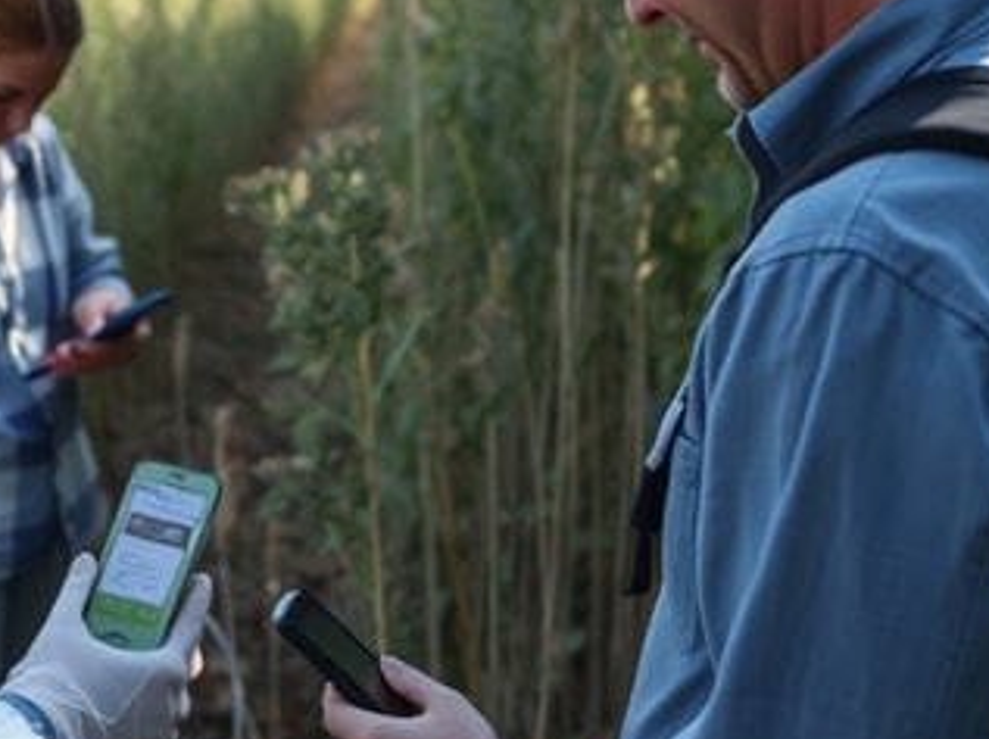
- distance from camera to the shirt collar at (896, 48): 1.5 meters
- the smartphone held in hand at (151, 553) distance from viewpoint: 1.9 meters
